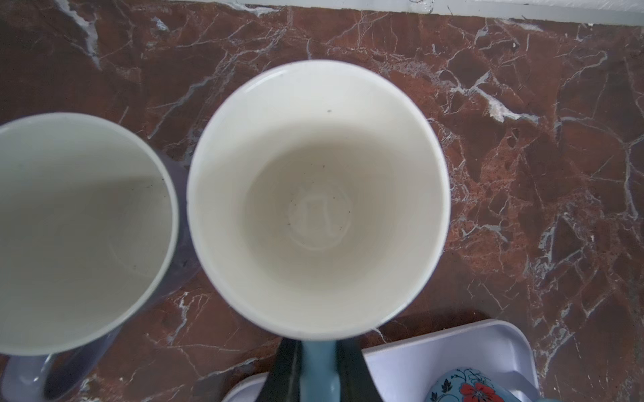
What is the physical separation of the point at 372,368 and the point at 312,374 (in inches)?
5.94

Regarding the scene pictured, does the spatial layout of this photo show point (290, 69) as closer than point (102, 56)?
Yes

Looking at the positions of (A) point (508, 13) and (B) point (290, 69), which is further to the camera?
(A) point (508, 13)

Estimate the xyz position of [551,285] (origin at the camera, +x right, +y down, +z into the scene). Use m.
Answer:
(0.234, 0.081, 0.228)

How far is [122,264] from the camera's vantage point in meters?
0.158

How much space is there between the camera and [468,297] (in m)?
0.210

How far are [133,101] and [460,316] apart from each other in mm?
326

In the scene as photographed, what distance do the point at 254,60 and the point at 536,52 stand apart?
0.315 metres

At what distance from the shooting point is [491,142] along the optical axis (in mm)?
234

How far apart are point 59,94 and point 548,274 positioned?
0.456 metres

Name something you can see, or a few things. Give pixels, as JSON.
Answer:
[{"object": "grey mug", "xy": [80, 226]}]

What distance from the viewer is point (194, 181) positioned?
70mm

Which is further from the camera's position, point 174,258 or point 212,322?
point 212,322

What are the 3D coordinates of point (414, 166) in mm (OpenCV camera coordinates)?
(34, -12, 83)

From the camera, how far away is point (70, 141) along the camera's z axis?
0.101 metres

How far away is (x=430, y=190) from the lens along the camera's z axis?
0.077 metres

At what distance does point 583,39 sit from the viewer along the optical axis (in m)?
0.274

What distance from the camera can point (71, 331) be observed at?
0.295 ft
